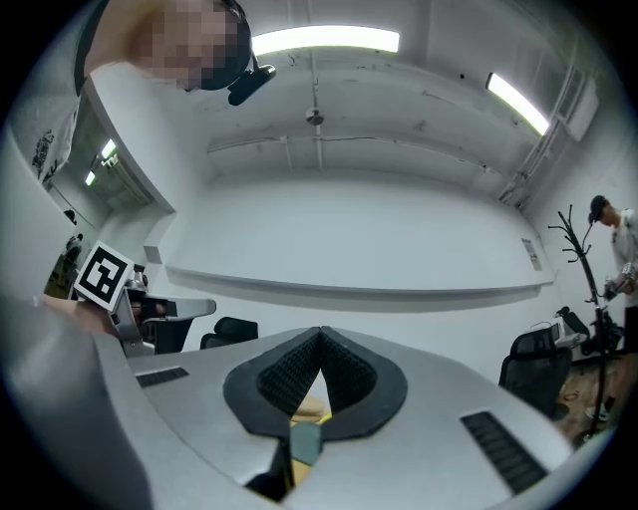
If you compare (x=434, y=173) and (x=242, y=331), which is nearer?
(x=242, y=331)

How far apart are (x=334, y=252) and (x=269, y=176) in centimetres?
148.0

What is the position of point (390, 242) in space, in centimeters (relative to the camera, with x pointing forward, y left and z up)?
(127.5, -62.0, 10.0)

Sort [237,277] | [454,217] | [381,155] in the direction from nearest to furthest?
[237,277]
[454,217]
[381,155]

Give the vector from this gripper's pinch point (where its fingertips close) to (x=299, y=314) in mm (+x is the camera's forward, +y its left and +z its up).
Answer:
(1035, 164, -430)

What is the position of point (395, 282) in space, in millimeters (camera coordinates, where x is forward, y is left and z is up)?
(1088, -576, -223)

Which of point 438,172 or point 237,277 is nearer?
point 237,277

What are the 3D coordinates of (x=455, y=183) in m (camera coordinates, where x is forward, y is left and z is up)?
(1.763, -2.096, 1.096)

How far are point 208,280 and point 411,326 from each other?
1.91 metres

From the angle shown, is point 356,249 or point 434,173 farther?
point 434,173

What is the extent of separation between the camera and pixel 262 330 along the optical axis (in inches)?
42.54

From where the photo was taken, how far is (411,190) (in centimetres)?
165.8

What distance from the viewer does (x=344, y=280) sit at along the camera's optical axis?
111.7cm

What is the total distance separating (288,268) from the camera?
118.3 cm

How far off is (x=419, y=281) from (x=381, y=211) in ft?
2.57

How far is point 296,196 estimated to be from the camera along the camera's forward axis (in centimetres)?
162.8

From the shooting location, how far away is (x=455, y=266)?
1123 mm

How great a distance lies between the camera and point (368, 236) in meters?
1.31

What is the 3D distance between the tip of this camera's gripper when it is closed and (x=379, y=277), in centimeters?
111.8

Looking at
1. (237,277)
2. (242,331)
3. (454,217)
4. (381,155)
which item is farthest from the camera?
(381,155)

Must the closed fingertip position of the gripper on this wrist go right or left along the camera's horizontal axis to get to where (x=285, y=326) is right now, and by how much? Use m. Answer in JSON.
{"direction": "left", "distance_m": 0.270}

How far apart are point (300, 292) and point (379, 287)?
0.63 m

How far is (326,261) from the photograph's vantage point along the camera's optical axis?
3.947 feet

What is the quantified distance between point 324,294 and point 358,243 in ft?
1.71

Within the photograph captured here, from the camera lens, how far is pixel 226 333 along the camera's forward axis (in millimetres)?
966

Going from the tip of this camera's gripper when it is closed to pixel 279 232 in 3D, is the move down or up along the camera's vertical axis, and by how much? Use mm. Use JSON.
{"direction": "up", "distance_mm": 251}

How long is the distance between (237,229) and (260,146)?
1212 millimetres
